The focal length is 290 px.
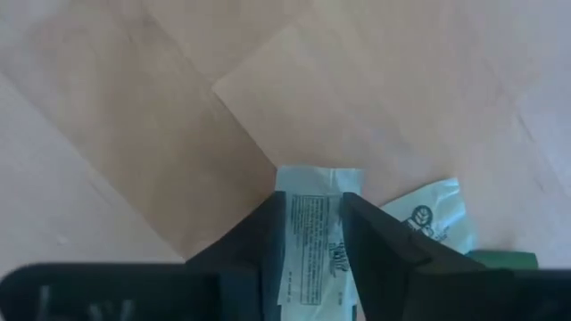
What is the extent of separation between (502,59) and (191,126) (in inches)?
4.55

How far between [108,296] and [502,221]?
13.2 cm

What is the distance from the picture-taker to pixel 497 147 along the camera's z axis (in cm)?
10.9

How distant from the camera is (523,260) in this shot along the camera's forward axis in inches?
4.42

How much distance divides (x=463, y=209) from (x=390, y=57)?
0.206 feet

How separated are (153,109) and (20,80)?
0.039 m

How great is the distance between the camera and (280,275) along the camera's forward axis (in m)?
0.087

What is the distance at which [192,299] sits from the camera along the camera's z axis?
0.034 metres

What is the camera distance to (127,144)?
91 millimetres

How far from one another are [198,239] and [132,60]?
61 mm

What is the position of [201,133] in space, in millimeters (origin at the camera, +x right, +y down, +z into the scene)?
(-27, -8, 94)

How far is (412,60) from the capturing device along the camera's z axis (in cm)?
10.2

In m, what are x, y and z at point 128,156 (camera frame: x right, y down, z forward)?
(-0.049, -0.001, 0.092)

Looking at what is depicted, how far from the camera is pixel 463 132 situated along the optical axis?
0.351 ft

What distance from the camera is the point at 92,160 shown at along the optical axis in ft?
0.297

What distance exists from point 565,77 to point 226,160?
5.22 inches

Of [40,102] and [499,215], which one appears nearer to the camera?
[40,102]

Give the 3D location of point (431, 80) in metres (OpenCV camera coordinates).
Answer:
(0.053, -0.028, 0.104)

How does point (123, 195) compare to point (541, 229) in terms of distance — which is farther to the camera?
point (541, 229)

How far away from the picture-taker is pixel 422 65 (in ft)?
0.337
